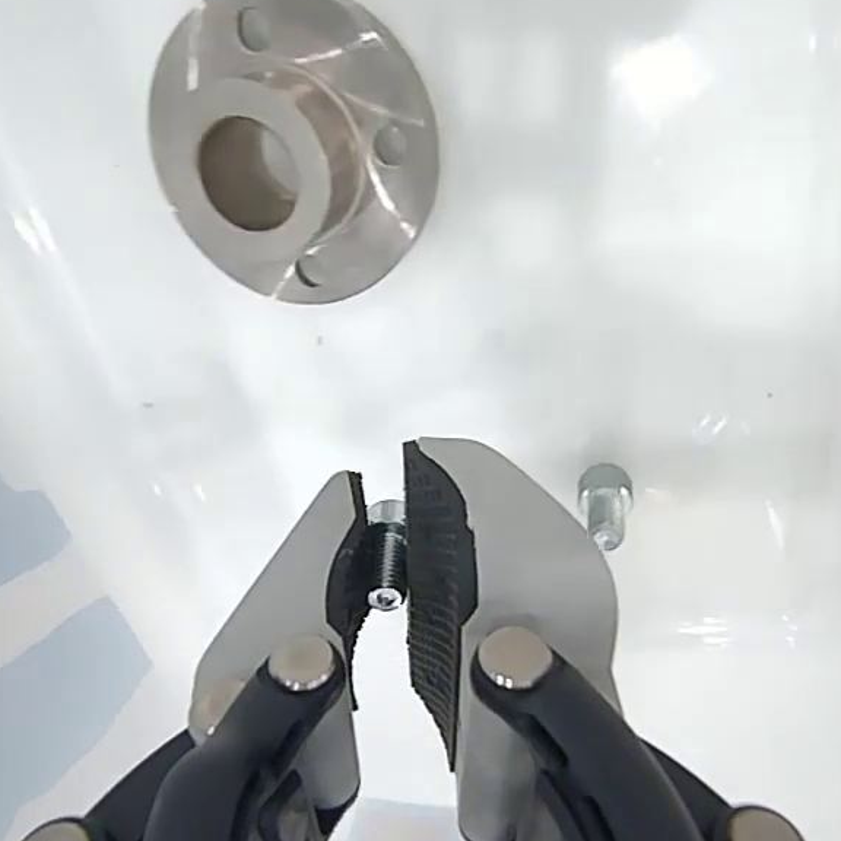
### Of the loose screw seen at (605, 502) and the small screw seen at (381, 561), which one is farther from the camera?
loose screw

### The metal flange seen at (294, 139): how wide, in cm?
4.9

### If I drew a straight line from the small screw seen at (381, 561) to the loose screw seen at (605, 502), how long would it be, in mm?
60

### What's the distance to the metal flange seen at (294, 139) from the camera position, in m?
0.111

